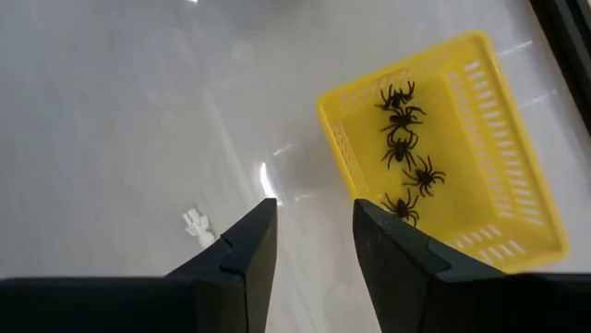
### how far do I still have to push forward to be even with the yellow basket at pixel <517, 185>
(in cm)
8.9 cm

### Where is the yellow basket at pixel <517, 185> left-right relative to the gripper fingers, and how far? (in cm)
14.2 cm right

